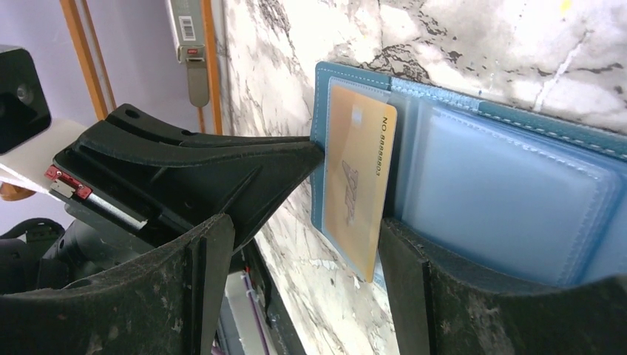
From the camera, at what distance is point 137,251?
170mm

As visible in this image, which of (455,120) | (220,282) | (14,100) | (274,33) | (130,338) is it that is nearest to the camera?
(130,338)

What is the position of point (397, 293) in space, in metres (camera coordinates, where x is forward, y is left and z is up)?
(0.113, -0.029, -0.040)

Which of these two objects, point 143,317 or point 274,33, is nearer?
point 143,317

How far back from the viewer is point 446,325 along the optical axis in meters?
0.071

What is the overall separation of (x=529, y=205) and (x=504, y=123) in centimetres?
2.4

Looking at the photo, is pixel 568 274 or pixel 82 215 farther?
pixel 82 215

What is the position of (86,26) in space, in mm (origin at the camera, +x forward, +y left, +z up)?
(378, 273, 182)

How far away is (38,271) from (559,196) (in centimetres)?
24.2

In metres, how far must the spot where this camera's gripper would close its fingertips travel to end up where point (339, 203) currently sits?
0.029

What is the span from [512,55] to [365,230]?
0.296ft

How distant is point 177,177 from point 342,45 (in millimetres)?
112

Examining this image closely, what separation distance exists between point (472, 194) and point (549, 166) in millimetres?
24

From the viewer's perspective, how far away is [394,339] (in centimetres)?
17.1

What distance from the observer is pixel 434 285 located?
0.254 ft

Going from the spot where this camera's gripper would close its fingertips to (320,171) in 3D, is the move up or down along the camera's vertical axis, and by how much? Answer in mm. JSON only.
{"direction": "up", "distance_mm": 23}

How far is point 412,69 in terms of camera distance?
0.122 meters

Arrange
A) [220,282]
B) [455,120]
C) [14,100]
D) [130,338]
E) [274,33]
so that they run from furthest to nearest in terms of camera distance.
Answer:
[274,33] > [14,100] > [220,282] > [455,120] > [130,338]

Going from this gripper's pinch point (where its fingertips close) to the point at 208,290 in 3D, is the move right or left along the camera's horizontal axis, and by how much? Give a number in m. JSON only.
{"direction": "left", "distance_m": 0.033}

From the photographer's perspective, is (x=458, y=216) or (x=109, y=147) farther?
(x=109, y=147)

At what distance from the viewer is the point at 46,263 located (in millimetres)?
186

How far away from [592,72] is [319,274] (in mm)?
215

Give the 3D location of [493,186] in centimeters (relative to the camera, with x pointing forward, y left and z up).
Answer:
(9.2, -5.1, -0.2)

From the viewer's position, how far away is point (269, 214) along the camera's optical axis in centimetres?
18.9

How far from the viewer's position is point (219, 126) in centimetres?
43.7

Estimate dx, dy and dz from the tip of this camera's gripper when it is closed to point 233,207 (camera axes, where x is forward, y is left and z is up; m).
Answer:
(0.039, 0.043, 0.002)

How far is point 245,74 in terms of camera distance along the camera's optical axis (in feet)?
1.104
